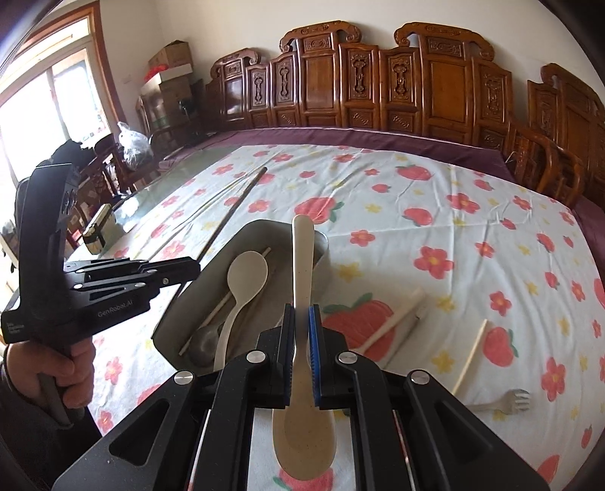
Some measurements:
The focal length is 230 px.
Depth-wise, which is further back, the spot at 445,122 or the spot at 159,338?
The spot at 445,122.
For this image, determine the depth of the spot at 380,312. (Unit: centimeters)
About 24.0cm.
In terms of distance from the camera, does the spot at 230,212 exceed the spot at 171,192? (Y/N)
N.
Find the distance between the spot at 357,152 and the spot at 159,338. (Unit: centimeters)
About 58.7cm.
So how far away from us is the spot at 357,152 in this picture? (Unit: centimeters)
About 55.8cm.
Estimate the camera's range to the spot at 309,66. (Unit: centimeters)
About 102.5cm.
